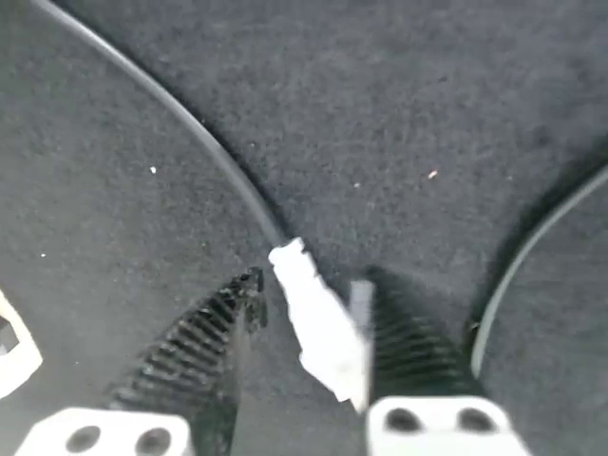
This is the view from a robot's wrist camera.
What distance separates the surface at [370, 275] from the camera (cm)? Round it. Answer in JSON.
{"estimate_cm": 12}
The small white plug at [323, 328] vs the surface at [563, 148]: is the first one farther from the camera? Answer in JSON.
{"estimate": true}
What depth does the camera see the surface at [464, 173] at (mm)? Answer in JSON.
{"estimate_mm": 98}
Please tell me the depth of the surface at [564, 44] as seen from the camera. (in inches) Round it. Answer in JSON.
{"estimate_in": 3}
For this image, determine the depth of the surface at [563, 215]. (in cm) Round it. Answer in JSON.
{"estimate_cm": 10}
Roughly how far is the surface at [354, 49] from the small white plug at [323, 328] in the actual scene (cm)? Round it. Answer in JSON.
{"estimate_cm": 7}
